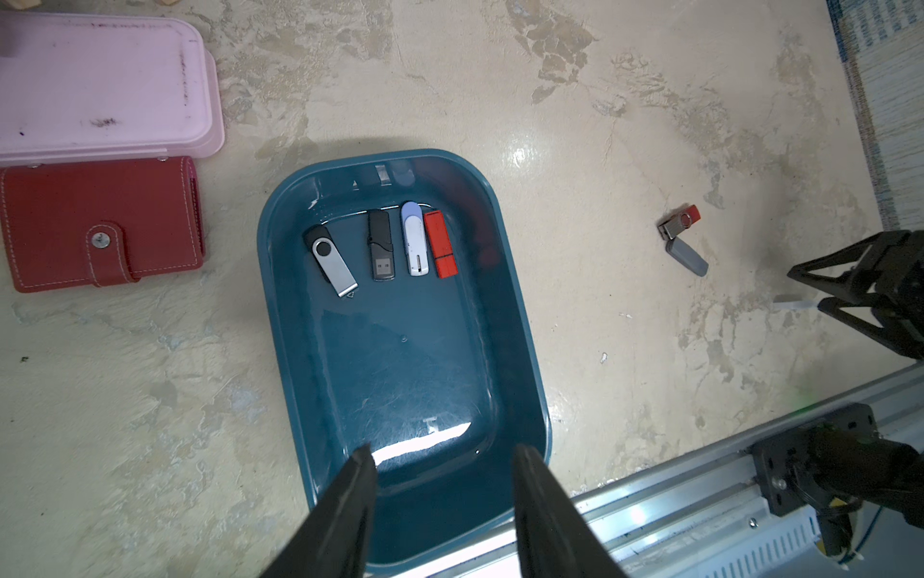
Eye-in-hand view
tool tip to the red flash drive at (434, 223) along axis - 21.0 centimeters
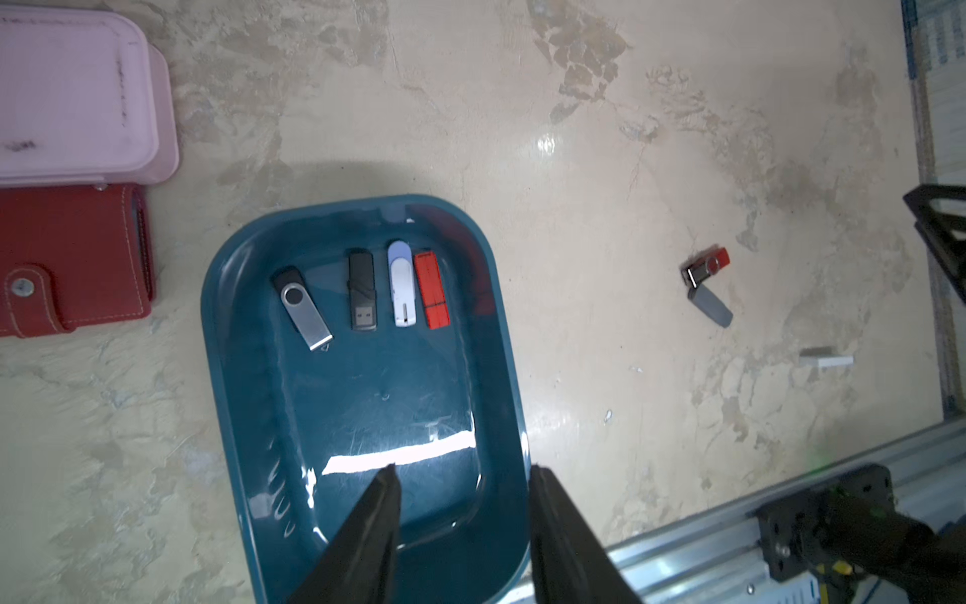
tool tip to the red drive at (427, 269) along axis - 17.7 centimeters
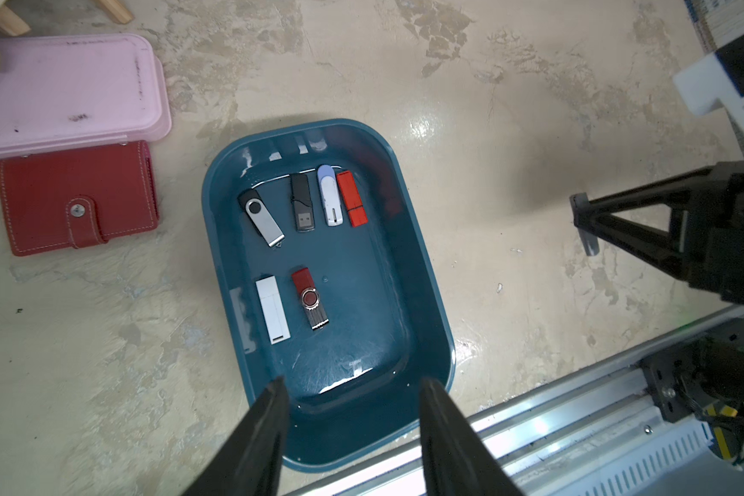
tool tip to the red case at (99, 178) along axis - 17.5 centimeters
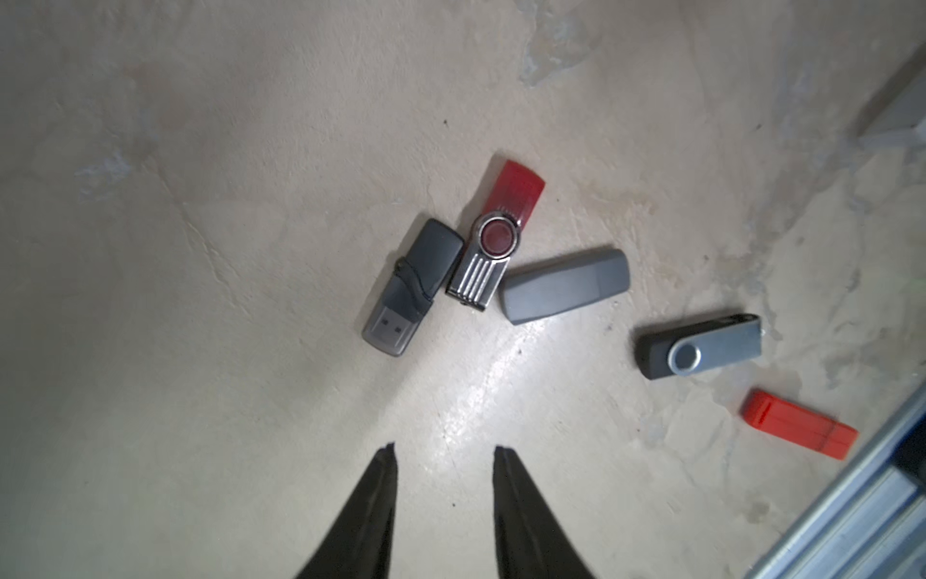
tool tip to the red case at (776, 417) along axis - 5.0 centimeters
